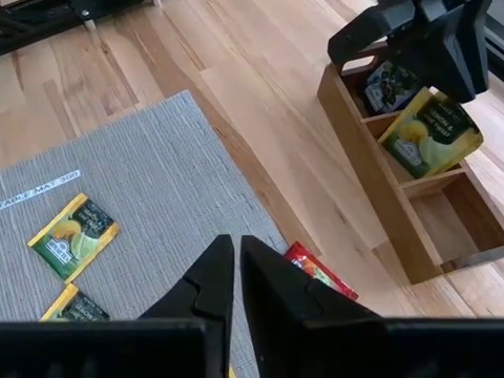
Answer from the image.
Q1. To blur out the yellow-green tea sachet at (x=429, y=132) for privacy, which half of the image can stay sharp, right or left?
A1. left

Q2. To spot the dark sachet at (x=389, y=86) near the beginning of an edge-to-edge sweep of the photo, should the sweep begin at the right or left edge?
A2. right

